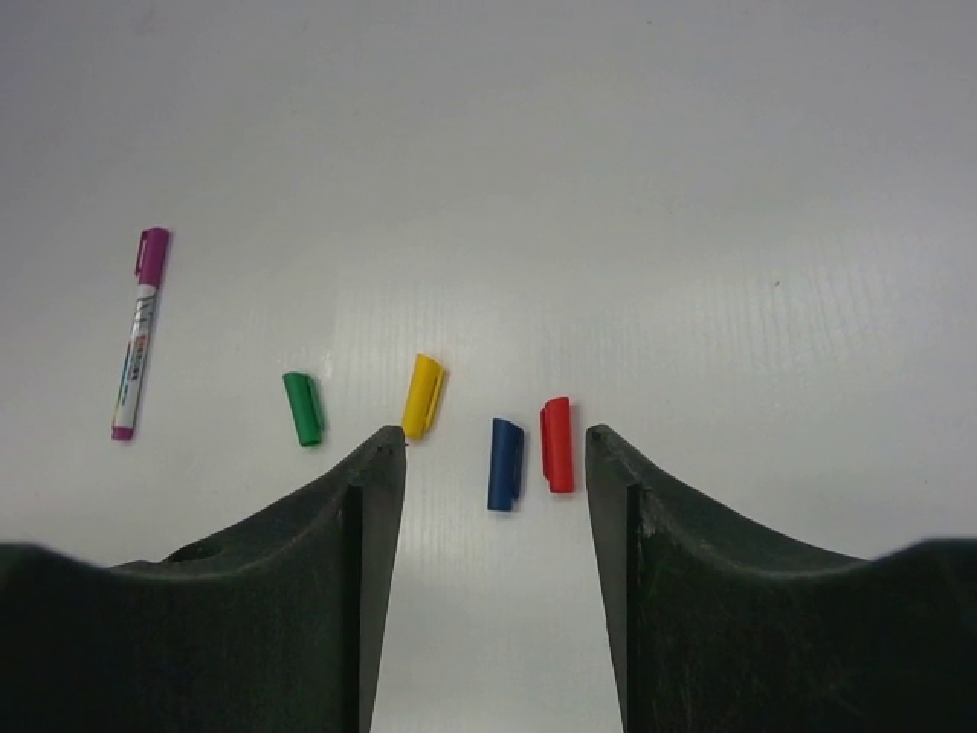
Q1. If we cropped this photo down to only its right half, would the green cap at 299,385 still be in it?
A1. no

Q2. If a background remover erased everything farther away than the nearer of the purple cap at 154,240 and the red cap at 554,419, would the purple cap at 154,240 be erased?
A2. yes

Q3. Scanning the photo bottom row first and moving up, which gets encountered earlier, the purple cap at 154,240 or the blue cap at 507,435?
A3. the blue cap

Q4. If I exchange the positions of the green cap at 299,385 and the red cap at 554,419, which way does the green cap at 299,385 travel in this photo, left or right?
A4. right

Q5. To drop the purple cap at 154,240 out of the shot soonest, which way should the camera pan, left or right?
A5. right

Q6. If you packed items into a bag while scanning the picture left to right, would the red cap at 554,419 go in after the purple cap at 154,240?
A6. yes

